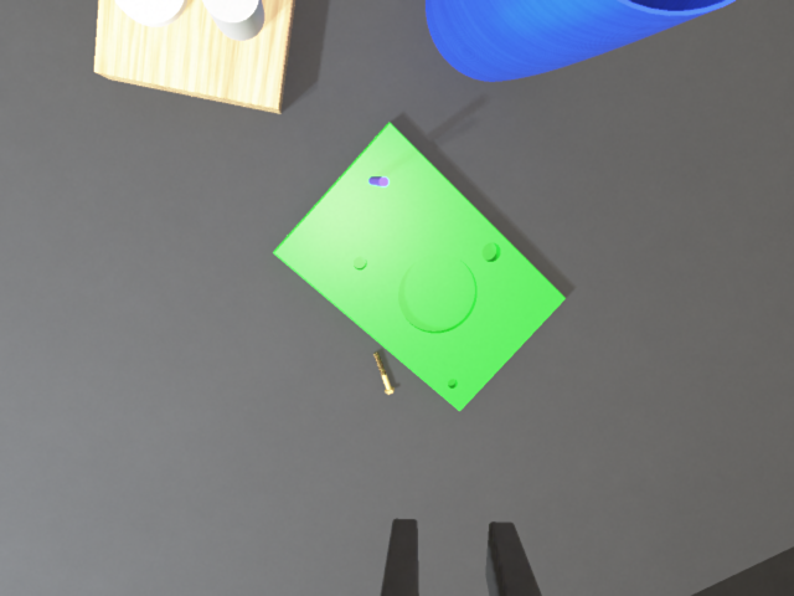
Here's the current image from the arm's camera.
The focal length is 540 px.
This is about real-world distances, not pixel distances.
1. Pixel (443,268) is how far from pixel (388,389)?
72 mm
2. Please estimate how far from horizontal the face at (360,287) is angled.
0 deg
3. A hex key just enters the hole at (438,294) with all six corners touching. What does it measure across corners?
42 mm
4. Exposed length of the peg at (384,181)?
42 mm
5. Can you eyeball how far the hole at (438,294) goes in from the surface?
4 mm
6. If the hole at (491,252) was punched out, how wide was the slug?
10 mm
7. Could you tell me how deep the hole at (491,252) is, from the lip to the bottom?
7 mm
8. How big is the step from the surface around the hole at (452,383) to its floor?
4 mm
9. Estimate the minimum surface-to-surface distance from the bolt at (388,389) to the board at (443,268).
5 mm
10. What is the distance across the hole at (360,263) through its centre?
7 mm
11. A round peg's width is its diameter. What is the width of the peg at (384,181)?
4 mm
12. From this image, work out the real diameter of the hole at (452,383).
6 mm
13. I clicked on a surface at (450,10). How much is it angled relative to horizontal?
87 deg
